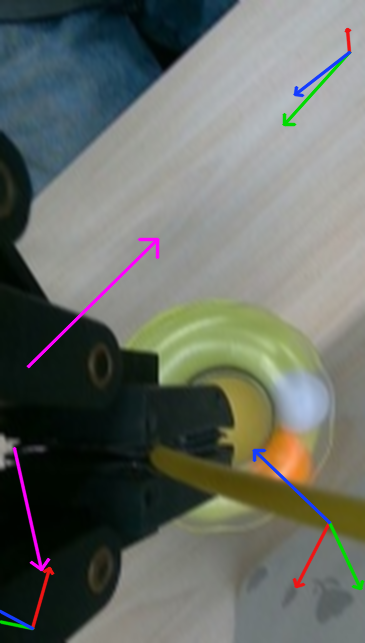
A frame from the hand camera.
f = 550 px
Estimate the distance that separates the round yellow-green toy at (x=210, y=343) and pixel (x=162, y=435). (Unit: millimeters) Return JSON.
{"value_mm": 89}

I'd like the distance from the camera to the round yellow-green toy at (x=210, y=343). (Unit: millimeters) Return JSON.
{"value_mm": 175}

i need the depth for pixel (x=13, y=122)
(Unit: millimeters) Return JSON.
{"value_mm": 403}

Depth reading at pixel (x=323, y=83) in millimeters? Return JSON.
{"value_mm": 356}

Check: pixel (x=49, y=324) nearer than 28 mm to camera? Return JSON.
{"value": false}

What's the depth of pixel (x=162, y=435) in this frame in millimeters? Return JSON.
{"value_mm": 88}

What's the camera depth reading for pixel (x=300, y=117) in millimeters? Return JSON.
{"value_mm": 356}

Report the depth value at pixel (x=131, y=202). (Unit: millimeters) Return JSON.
{"value_mm": 363}

